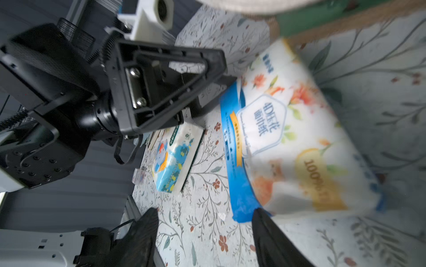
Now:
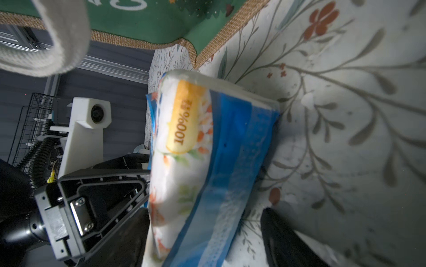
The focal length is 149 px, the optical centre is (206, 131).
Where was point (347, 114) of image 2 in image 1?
out of view
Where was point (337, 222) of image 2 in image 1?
out of view
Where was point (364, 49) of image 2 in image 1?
out of view
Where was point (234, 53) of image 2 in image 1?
[343, 49]
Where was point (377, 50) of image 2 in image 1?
out of view
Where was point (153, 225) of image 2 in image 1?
moved
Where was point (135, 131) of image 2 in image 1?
hidden
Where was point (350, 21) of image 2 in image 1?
out of view
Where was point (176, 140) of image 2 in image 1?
moved
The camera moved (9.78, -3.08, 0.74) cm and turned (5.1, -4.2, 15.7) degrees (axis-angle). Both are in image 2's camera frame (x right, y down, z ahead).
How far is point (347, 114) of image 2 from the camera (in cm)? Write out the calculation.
Match in image 1: out of view, so can't triangulate
Depth by eye: about 6.5 cm
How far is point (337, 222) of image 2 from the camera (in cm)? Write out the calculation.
Match in image 1: out of view, so can't triangulate
Depth by eye: about 6.5 cm
